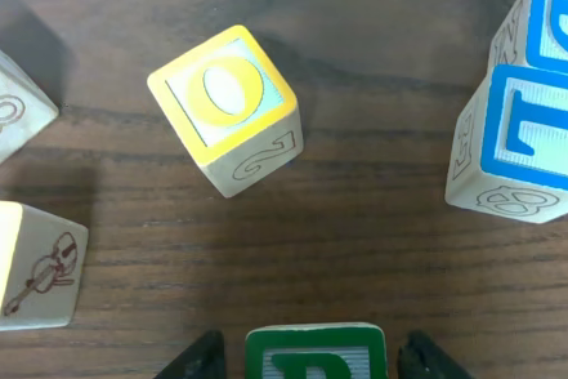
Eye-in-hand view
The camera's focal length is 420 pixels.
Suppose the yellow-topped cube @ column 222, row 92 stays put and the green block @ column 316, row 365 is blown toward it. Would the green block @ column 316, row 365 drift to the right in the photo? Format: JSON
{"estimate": "no"}
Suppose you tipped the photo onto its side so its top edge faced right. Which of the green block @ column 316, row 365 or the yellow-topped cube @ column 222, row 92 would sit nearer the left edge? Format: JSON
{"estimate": "the green block"}
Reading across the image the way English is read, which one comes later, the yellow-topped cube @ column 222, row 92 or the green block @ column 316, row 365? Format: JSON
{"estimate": "the green block"}
